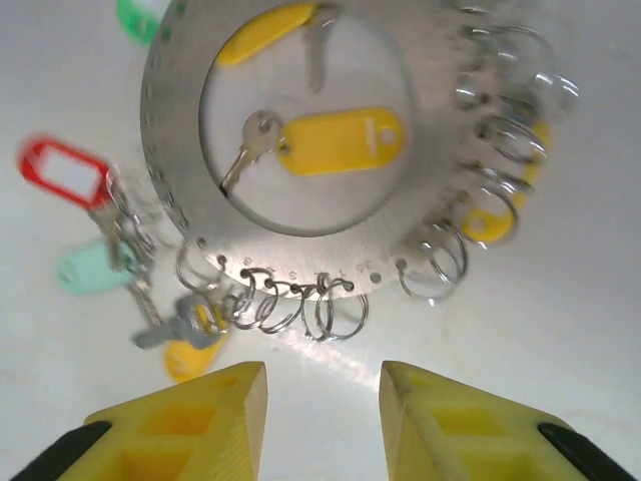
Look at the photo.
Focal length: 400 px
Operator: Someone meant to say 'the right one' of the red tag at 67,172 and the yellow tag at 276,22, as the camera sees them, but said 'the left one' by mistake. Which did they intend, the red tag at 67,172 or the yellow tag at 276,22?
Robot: The yellow tag.
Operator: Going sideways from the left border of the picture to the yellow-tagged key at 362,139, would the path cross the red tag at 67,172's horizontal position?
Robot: Yes.
